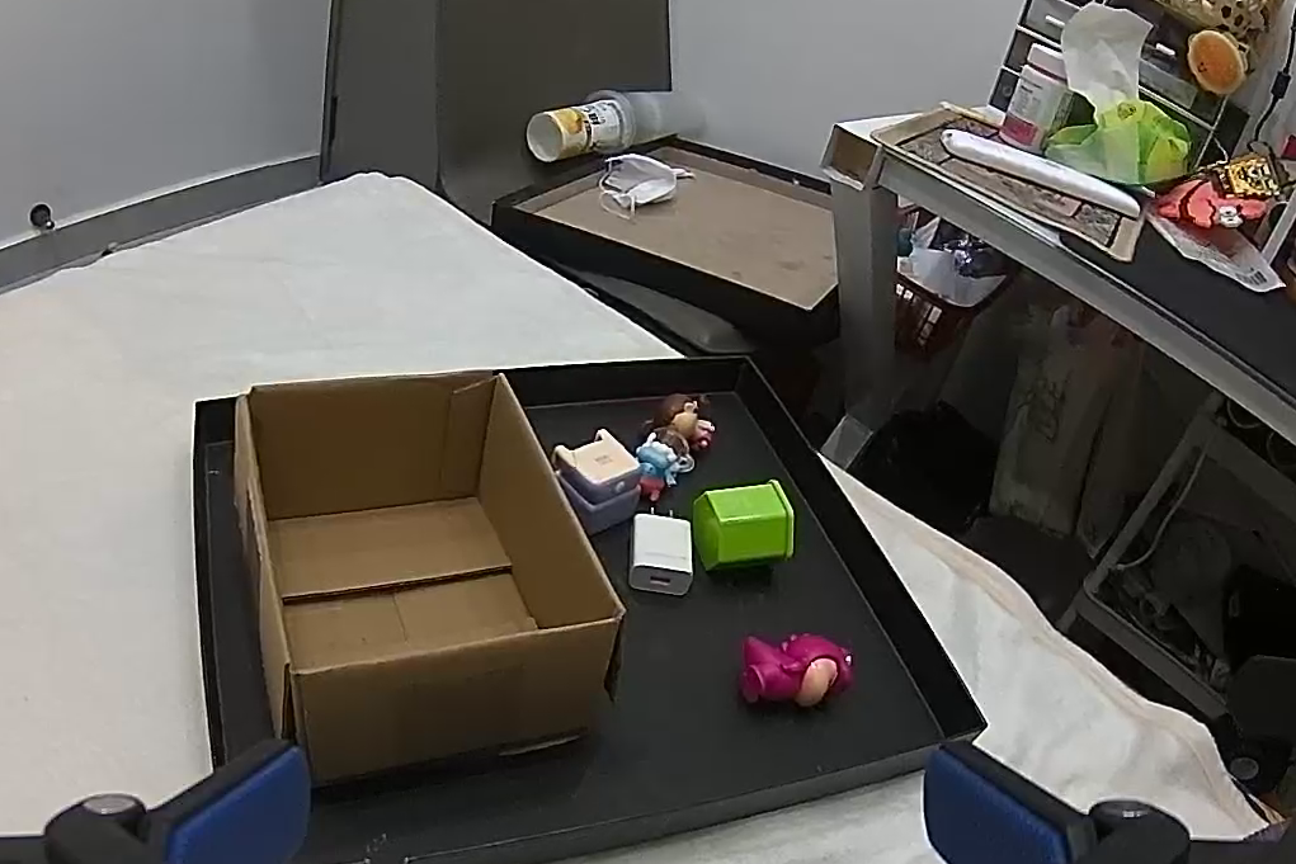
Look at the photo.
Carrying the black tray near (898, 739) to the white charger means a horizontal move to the left in the frame.
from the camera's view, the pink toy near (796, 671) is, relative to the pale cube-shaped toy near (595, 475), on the right.
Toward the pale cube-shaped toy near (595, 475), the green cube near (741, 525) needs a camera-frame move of 9 cm left, 3 cm up and 1 cm forward.
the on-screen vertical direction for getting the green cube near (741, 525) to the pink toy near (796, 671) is down
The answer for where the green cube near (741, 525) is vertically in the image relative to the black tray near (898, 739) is up.
